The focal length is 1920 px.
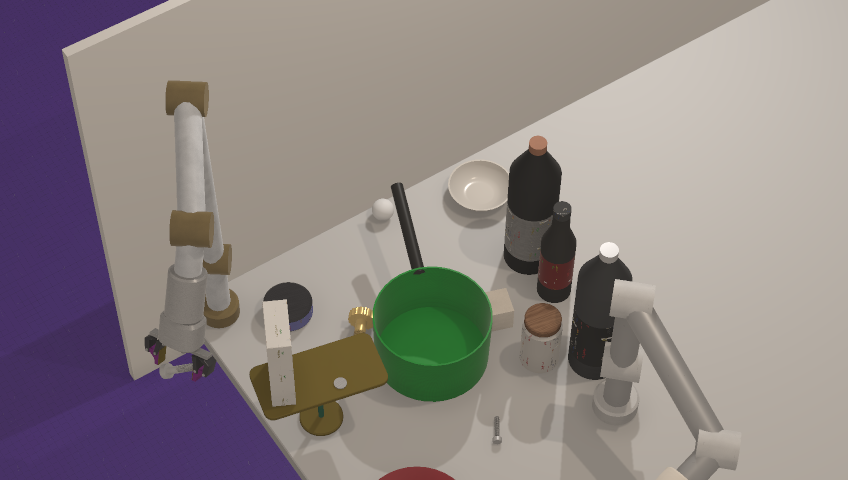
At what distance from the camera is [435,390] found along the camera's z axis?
3.186m

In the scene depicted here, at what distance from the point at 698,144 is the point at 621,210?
218 millimetres

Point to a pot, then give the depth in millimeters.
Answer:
(430, 324), 3305 millimeters

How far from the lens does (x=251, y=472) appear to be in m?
3.838

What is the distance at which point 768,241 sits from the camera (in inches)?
134.78

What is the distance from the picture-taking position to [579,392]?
127.17 inches

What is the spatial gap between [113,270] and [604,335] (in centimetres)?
103.3

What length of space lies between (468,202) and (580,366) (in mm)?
410

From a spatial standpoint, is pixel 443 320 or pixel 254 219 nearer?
pixel 443 320

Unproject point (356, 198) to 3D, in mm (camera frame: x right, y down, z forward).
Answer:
(-140, -86, 3973)

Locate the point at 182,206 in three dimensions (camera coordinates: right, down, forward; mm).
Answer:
(-344, -48, 2736)

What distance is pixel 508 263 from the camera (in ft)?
11.090

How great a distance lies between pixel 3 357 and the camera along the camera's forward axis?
399.6 cm

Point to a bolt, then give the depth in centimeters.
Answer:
(171, 370), 286.0 centimeters

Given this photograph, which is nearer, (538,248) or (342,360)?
(342,360)

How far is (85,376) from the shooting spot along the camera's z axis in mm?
3970

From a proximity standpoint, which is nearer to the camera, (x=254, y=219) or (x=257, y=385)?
(x=257, y=385)

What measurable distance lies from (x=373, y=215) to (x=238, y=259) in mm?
534

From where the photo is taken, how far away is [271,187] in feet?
12.365
